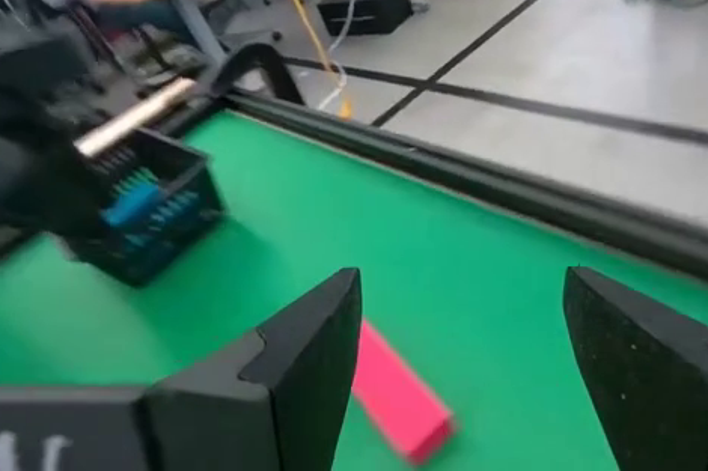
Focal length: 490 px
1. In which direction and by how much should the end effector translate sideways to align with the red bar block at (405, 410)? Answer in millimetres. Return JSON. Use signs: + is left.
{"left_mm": 14}
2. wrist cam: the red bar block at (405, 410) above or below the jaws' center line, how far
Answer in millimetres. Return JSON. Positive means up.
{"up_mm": -106}
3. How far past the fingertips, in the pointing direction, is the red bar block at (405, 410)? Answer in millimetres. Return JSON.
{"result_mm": 73}
